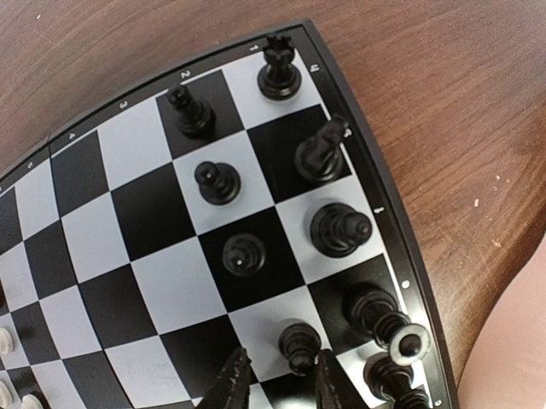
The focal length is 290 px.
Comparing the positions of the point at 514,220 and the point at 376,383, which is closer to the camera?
the point at 376,383

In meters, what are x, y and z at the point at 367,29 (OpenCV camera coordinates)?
(0.046, -0.098, 0.128)

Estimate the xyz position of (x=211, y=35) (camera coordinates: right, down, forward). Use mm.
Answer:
(-37, -94, 129)

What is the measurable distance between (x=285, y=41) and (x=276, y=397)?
0.431 feet

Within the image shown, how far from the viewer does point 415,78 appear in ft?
0.41

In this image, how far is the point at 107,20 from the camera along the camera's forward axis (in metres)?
0.13

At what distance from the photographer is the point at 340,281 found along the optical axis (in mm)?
103

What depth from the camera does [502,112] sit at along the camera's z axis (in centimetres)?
12.4

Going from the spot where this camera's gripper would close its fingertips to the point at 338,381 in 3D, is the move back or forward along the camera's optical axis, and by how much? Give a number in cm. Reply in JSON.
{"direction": "back", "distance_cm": 2.3}

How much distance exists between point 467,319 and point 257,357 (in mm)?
104

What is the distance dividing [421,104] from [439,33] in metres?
0.06

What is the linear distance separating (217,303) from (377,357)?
67 mm

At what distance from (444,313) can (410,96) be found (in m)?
0.11

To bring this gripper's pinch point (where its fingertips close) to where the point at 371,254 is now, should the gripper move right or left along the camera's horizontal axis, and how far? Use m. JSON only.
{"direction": "right", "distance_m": 0.033}

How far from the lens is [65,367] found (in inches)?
3.99

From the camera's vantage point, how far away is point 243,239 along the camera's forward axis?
0.10 m

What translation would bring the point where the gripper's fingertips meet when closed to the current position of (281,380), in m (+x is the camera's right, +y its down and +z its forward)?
(-0.001, 0.013, 0.007)

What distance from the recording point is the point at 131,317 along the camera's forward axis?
10.3 cm

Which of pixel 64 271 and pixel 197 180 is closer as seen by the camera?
pixel 197 180

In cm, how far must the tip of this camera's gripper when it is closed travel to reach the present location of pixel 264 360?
1.2

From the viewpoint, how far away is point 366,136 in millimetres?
107

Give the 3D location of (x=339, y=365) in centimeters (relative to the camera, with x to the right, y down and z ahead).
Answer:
(1.8, 4.7, 7.9)

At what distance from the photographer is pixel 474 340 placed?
0.12 metres

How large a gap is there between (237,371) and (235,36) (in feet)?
0.49
